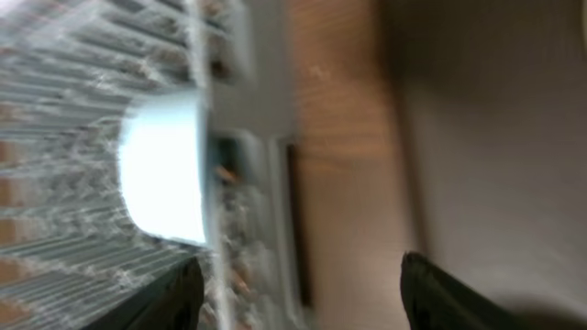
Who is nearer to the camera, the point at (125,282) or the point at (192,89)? the point at (192,89)
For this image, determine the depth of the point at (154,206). 0.180 m
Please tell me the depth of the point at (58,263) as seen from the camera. 0.437 m
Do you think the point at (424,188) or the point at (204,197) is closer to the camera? the point at (204,197)
